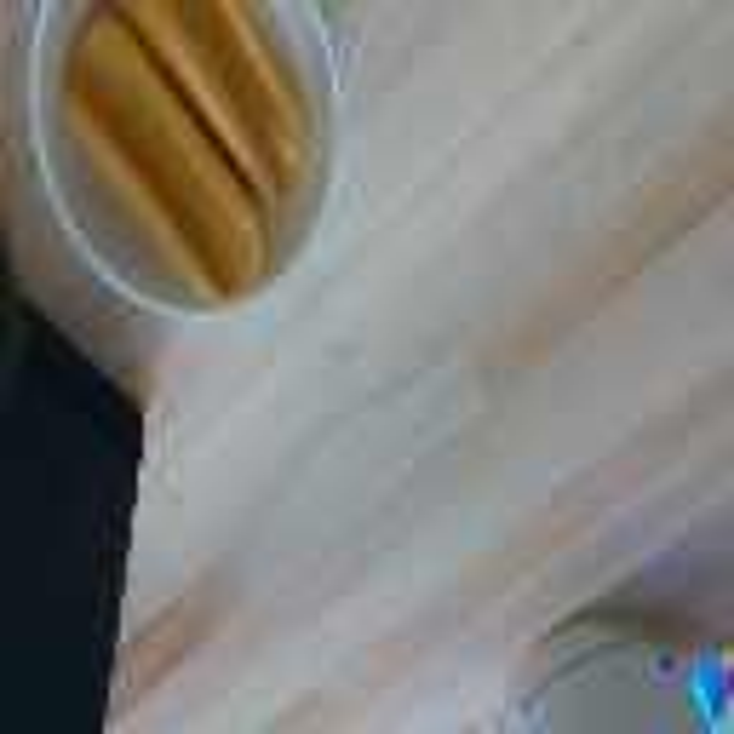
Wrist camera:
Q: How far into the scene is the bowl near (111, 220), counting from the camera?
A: From where the picture was taken, the bowl near (111, 220) is about 0.282 m away.
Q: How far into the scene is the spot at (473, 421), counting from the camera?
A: From where the picture was taken, the spot at (473, 421) is about 0.394 m away.
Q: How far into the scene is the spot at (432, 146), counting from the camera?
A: From where the picture was taken, the spot at (432, 146) is about 0.323 m away.
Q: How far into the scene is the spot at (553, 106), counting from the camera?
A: From where the picture was taken, the spot at (553, 106) is about 0.323 m away.
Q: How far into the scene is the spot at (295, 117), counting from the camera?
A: From where the picture was taken, the spot at (295, 117) is about 0.288 m away.
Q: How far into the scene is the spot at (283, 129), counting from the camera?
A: From where the picture was taken, the spot at (283, 129) is about 0.290 m away.
